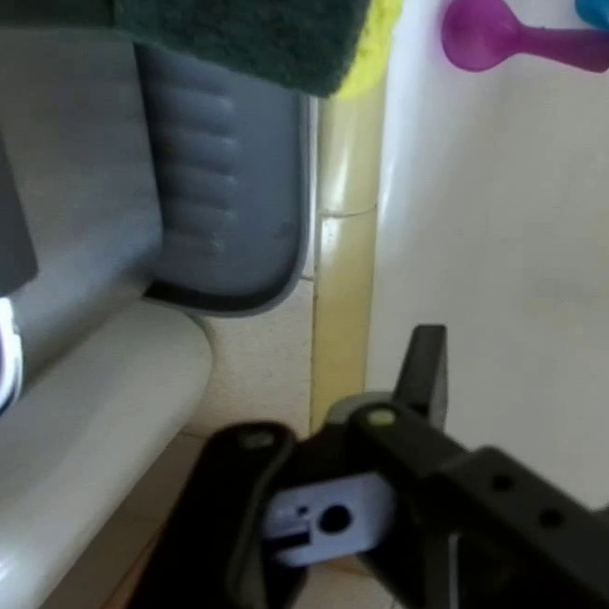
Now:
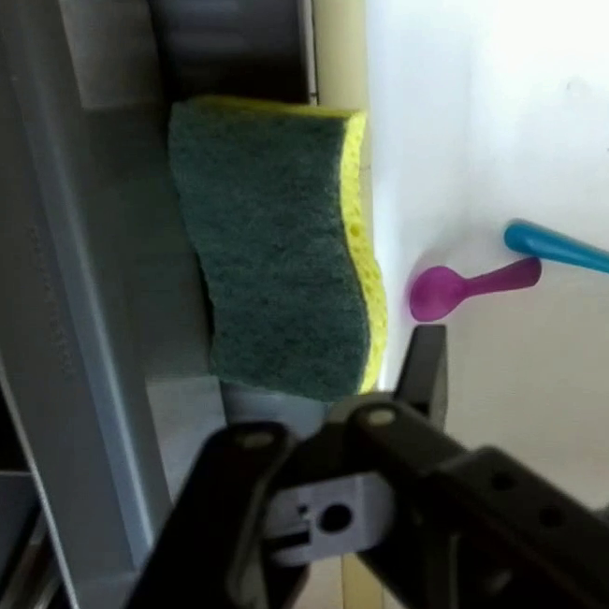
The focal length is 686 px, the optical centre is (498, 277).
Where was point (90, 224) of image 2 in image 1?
out of view
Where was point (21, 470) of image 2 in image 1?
out of view
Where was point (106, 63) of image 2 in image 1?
out of view
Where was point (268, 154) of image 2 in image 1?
out of view
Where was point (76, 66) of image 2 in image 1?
out of view
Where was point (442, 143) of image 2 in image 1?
out of view
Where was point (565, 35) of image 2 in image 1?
out of view
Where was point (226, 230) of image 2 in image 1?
out of view
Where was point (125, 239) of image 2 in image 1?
out of view
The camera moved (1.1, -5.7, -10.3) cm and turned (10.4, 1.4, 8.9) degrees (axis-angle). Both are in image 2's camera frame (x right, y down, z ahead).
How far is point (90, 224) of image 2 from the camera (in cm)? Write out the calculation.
In image 1: out of view, so can't triangulate
Depth ≈ 21.3 cm
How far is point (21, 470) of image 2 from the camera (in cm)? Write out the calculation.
In image 1: out of view, so can't triangulate
Depth ≈ 21.2 cm
